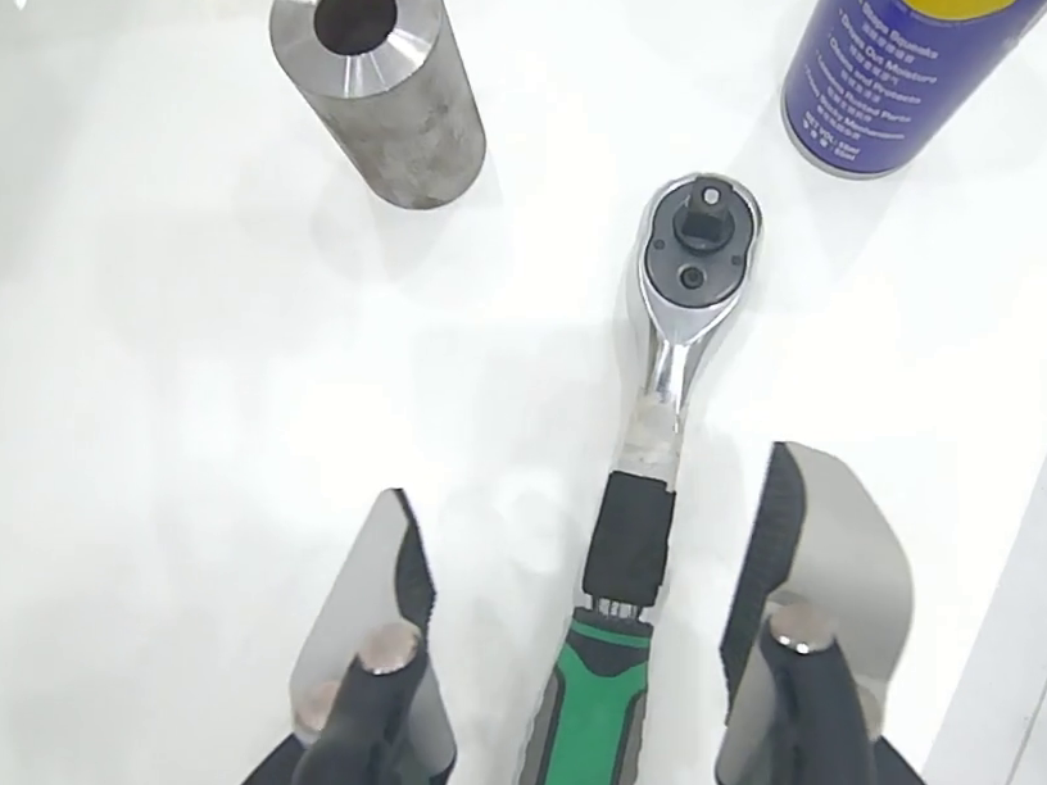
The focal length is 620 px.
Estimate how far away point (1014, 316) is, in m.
0.179
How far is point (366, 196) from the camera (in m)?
0.178
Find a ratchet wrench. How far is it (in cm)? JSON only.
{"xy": [680, 296], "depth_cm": 15.8}
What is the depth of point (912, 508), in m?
0.177
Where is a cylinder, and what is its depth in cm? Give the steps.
Location: (384, 87)
Edge pixels: (305, 100), (460, 51)
Apparent span = sqrt((460 - 305)^2 + (100 - 51)^2) = 163 px
Real span: about 3.6 cm
Depth = focal length * real span / apparent span = 620 * 3.6 / 163 = 13.7 cm
